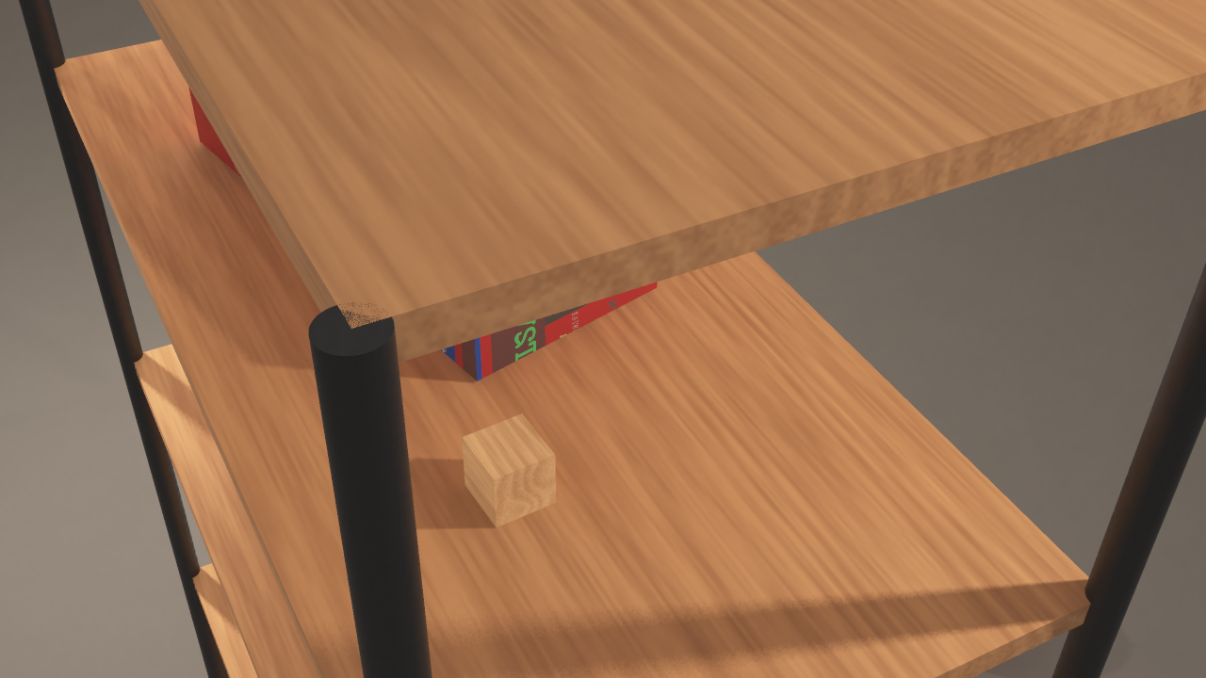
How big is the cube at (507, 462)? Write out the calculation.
Actual span ≈ 2.7 cm
Endpoints: (492, 425), (528, 513)
Apparent span = √((528 - 492)² + (513 - 425)²) = 95 px
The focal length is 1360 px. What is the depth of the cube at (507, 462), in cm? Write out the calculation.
Distance from the camera = focal length · actual span / apparent span = 1360 · 2.7 / 95 = 38.7 cm
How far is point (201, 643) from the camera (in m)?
0.841
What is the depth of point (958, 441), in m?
1.154
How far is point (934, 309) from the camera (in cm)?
129.2
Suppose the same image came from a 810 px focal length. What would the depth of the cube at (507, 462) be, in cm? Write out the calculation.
Distance from the camera = focal length · actual span / apparent span = 810 · 2.7 / 95 = 23.0 cm
